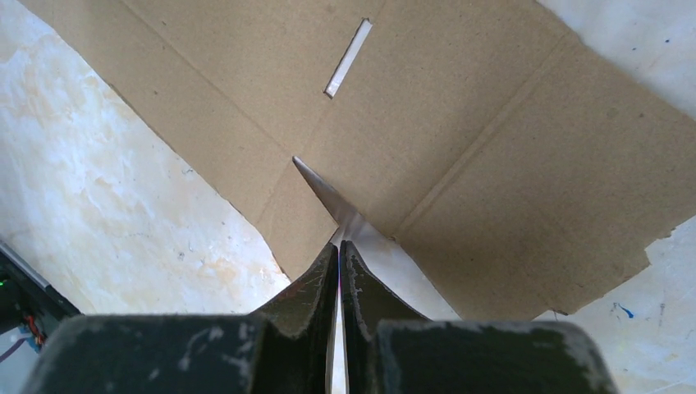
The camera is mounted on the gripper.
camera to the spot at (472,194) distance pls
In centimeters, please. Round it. The depth is 12 cm.
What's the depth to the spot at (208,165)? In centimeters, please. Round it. Depth: 18 cm.
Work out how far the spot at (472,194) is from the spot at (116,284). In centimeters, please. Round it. I get 29 cm.
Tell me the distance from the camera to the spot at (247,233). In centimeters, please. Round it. It's roughly 19 cm from the lens.
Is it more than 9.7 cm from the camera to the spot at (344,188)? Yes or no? Yes
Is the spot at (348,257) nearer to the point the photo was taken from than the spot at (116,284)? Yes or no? Yes
